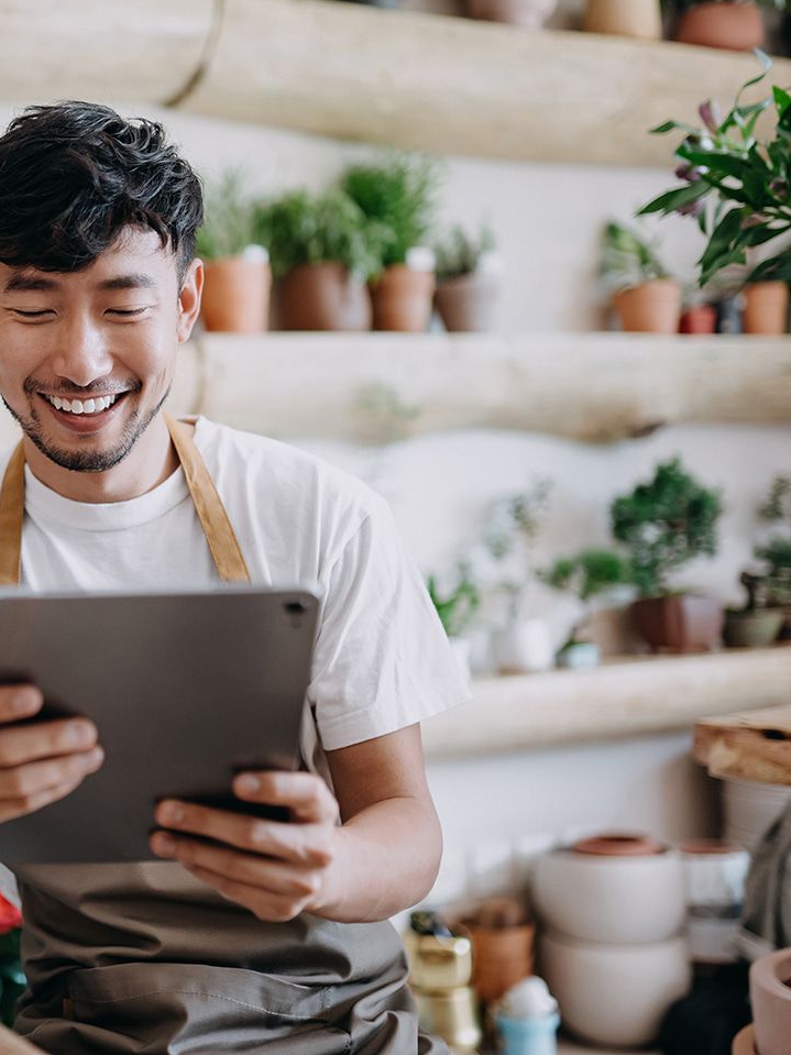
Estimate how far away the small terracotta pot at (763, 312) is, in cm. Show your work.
Endpoints: (766, 281), (766, 336)
Physical size ≈ 15.9 cm
Size in pixels = 336 − 281 = 55 px
Focal length ≈ 1330 px
Distance from the camera = focal length × physical size / size in pixels = 1330 × 15.9 / 55 = 384.5 cm
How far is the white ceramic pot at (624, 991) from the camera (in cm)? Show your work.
Endpoints: (542, 973), (691, 973)
Physical size ≈ 38.4 cm
Size in pixels = 691 − 542 = 149 px
Distance from the camera = focal length × physical size / size in pixels = 1330 × 38.4 / 149 = 342.8 cm
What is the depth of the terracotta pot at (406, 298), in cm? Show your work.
Endpoints: (402, 263), (402, 333)
Physical size ≈ 17.6 cm
Size in pixels = 333 − 263 = 70 px
Distance from the camera = focal length × physical size / size in pixels = 1330 × 17.6 / 70 = 334.4 cm
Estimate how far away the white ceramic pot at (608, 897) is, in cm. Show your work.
Endpoints: (532, 897), (686, 898)
Physical size ≈ 39.7 cm
Size in pixels = √((686 − 532)² + (898 − 897)²) = 154 px
Distance from the camera = focal length × physical size / size in pixels = 1330 × 39.7 / 154 = 342.9 cm
